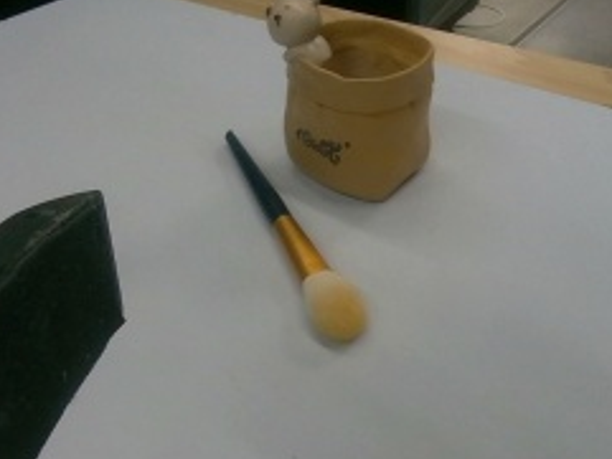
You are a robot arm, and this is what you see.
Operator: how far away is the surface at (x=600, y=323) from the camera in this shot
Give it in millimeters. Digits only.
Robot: 231
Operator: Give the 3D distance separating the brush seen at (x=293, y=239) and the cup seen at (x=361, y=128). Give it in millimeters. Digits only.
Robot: 66
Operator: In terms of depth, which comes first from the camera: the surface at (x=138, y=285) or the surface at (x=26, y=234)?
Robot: surface at (x=26, y=234)
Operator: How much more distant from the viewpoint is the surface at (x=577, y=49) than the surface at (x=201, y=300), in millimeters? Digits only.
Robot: 1661
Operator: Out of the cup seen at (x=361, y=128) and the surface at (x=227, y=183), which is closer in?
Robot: cup seen at (x=361, y=128)
